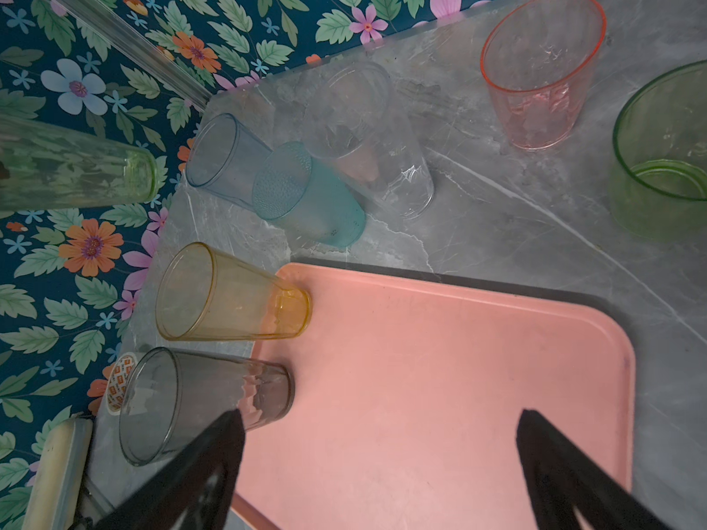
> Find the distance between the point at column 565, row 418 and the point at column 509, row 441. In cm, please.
4.5 cm.
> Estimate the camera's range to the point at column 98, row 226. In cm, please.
63.5 cm.
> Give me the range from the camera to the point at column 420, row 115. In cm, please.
36.5 cm.
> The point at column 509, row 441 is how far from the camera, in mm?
232 mm.
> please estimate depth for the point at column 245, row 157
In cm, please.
31.2 cm.
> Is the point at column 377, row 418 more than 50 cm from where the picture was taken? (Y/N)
N.
